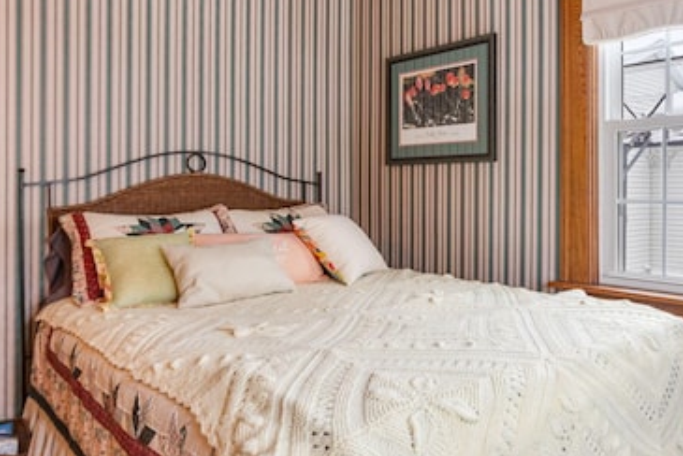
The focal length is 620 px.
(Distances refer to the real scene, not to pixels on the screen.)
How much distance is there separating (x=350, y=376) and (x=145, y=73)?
6.96 feet

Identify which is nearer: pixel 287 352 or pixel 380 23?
pixel 287 352

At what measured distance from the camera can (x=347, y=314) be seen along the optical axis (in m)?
2.02

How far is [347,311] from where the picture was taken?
2087 mm

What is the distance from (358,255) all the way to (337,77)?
1308 mm

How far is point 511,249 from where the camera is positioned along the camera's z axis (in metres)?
2.91

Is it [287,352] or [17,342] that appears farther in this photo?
[17,342]

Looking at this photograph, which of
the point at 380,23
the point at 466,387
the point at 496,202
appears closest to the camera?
the point at 466,387

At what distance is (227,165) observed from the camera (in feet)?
10.6

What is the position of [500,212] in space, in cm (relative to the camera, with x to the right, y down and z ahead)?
(77, -8, 295)

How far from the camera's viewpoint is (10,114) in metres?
2.58

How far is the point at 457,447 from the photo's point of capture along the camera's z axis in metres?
1.19

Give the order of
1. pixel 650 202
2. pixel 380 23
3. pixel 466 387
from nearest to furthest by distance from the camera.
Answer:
pixel 466 387 → pixel 650 202 → pixel 380 23

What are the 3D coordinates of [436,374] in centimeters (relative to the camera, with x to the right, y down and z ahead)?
(21, 32, 136)

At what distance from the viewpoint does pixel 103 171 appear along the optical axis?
9.34 ft

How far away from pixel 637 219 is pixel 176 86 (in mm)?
2195

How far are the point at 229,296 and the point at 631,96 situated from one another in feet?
5.98

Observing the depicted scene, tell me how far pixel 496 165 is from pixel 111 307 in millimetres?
1804

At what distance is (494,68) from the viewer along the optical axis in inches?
115

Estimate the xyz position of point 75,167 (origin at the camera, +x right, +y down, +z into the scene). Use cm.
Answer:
(-116, -27, 277)

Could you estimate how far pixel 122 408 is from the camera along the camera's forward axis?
1682 millimetres

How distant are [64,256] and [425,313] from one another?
156 cm
